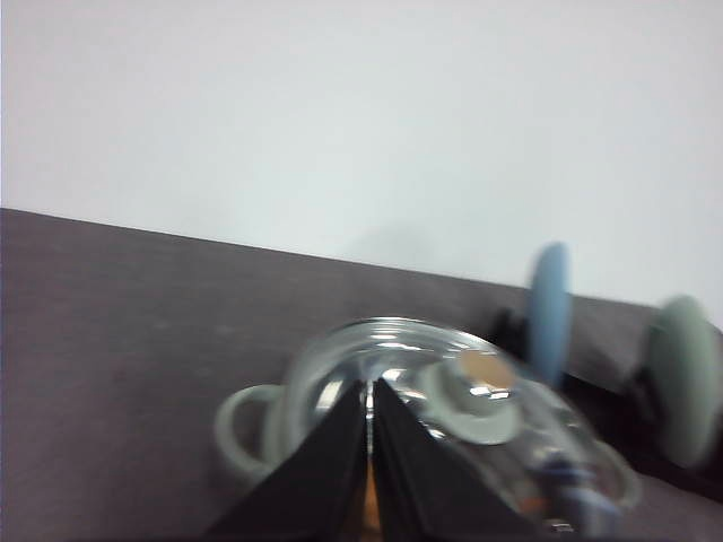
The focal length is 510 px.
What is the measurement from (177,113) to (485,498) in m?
0.669

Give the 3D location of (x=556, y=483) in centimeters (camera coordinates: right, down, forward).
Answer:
(14.0, 16.6, 40.1)

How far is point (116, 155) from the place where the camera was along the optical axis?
65.9 centimetres

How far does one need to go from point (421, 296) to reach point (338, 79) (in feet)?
1.125

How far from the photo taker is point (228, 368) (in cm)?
54.3

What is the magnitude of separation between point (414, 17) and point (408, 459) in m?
0.666

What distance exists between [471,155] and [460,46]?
0.156 metres

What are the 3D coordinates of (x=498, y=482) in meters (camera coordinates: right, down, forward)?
(0.101, 0.175, 0.423)

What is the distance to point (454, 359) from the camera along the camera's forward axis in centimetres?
33.9

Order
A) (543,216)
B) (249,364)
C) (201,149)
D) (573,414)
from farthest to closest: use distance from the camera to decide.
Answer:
(543,216), (201,149), (249,364), (573,414)

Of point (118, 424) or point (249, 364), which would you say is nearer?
point (118, 424)

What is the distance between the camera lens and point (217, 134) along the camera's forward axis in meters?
0.673

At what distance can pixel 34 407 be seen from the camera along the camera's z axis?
0.433 meters

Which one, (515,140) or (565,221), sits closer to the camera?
(515,140)

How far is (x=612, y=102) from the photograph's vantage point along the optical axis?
78.1cm

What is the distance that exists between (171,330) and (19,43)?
14.24 inches

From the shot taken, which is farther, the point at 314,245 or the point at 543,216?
the point at 543,216

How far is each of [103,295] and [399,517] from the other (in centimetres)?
59.0

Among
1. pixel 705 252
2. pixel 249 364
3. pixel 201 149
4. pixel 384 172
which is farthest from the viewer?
pixel 705 252

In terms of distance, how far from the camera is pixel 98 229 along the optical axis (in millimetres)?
689

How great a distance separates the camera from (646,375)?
25.63 inches

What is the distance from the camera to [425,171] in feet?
2.532

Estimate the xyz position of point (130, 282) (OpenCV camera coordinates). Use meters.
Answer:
(-0.293, 0.015, 0.616)
